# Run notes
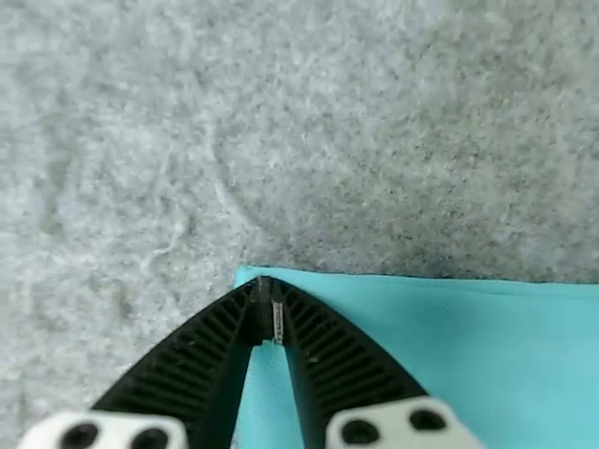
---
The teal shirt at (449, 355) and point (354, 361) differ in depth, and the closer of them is point (354, 361).
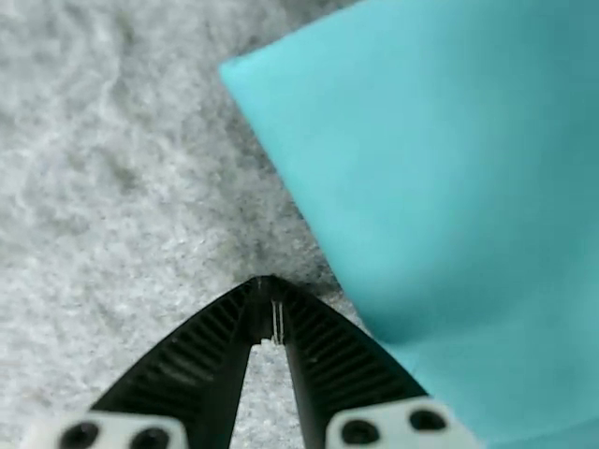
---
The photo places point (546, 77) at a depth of 9.7 cm.
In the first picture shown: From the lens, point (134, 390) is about 8.4 cm away.
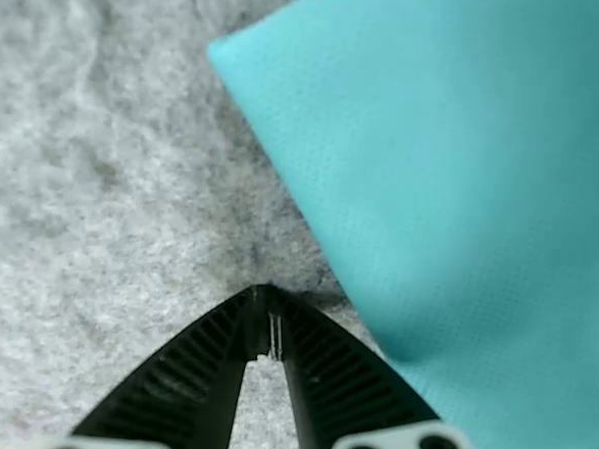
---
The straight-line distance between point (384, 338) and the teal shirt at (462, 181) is 5.0 cm.
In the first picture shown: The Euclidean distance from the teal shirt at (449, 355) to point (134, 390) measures 8.9 cm.
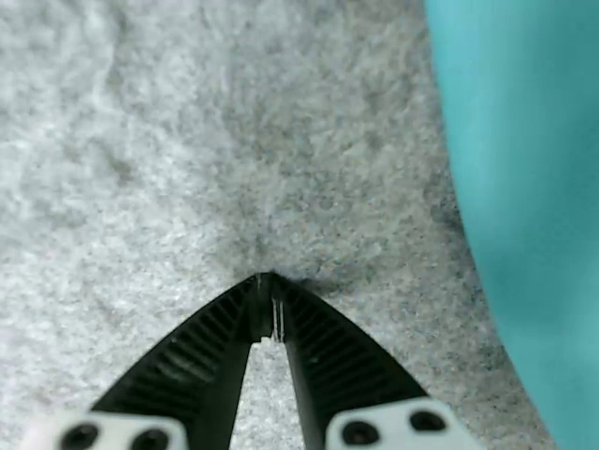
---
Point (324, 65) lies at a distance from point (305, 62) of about 0.5 cm.
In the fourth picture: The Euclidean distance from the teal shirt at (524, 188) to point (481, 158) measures 1.3 cm.
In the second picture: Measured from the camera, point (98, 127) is 11.1 cm away.
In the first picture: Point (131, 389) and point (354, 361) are 4.5 cm apart.
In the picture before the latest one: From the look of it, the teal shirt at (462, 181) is 11.2 cm from the camera.
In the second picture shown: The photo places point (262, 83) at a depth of 9.5 cm.
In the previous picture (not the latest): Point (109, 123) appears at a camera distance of 11.0 cm.
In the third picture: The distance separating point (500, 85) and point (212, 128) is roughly 6.6 cm.
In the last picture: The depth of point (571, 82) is 9.3 cm.
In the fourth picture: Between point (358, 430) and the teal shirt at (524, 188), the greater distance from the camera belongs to the teal shirt at (524, 188).
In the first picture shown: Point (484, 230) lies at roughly 12.9 cm from the camera.
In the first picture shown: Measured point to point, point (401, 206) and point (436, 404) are 6.2 cm apart.
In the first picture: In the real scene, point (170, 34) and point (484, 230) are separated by 10.5 cm, point to point.
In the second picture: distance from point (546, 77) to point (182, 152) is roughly 9.0 cm
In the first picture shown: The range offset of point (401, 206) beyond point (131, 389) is 4.2 cm.
